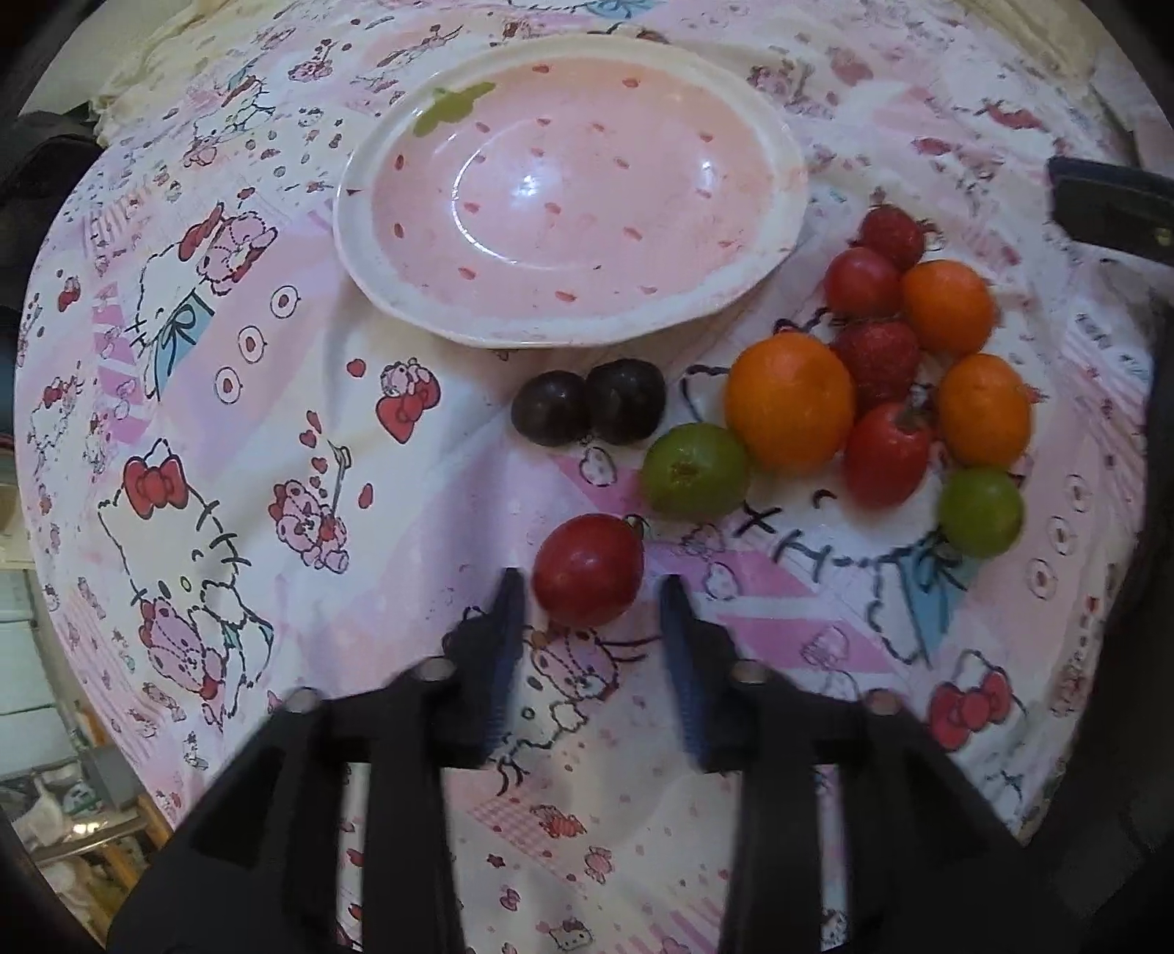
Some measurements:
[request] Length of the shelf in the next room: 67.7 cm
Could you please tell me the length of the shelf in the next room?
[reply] 67.7 cm
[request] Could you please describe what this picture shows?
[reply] A two-fingered gripper is positioned around a small red fruit on a table with a patterned cloth, near a pink plate and a group of red, orange, green and dark fruits.
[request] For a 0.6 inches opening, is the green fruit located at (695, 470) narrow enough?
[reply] no
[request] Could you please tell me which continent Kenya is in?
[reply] Kenya is in Africa.
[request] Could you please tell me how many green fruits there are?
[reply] There are two green fruits.
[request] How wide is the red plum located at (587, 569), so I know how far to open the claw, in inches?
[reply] 1.1 inches
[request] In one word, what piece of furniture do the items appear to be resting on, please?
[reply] Table
